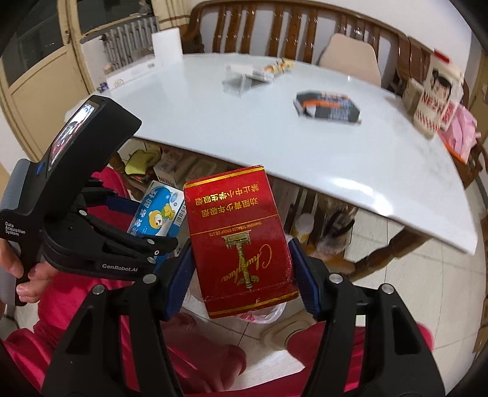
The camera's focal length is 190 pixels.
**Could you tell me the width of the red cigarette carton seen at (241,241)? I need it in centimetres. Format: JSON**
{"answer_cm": 5.3}

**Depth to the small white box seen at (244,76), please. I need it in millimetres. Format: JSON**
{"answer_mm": 272}

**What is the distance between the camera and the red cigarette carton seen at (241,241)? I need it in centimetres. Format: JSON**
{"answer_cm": 10.3}

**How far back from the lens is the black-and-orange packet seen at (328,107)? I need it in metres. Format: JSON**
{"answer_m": 0.222}

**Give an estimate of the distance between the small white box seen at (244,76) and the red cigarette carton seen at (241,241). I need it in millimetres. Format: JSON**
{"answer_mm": 282}

